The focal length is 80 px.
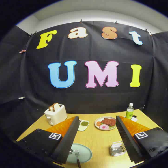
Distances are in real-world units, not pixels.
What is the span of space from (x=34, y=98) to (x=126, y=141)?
1170 millimetres

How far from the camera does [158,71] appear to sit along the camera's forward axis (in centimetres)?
65.0

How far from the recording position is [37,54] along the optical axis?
0.836 m

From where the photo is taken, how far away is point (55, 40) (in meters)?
0.797

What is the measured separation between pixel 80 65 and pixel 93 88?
32.5 cm

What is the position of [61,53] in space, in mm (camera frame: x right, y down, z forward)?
(-282, -408, 809)

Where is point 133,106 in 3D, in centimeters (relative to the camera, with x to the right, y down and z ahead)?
(63.5, 33.9, 80.4)

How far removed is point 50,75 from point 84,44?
565 millimetres

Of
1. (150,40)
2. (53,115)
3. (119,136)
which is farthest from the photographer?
(150,40)

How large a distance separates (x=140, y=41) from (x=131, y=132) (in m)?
1.252

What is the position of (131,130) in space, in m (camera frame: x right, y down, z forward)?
(0.061, 0.072, 0.069)

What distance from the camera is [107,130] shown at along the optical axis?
1.522ft

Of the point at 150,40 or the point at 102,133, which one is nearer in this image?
the point at 102,133

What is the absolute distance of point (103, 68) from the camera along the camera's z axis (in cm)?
79.1

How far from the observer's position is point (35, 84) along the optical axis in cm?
88.5

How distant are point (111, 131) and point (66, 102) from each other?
0.611 m

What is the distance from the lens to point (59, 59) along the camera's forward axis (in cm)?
81.7

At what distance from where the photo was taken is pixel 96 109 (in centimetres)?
84.3

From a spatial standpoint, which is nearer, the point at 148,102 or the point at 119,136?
the point at 119,136

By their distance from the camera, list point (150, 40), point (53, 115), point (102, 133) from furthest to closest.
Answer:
point (150, 40), point (53, 115), point (102, 133)

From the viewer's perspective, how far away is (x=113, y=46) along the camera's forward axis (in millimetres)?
754

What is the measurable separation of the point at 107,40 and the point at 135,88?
759 millimetres

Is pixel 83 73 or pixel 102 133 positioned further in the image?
pixel 83 73
